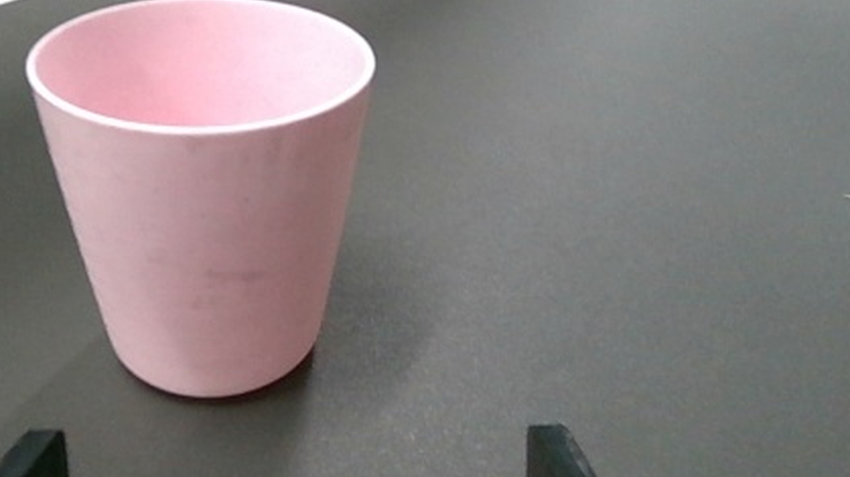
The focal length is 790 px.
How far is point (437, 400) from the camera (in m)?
0.20
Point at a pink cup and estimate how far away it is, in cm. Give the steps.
Position in the image: (234, 234)
Opposite edges: (74, 229), (359, 147)
Size in pixels = √((359 − 74)² + (229 − 147)²) = 297 px
Actual size ≈ 6.5 cm
Depth = focal length × actual size / size in pixels = 790 × 6.5 / 297 = 17.3 cm
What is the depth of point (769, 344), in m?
0.23
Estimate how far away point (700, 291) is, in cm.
24.7
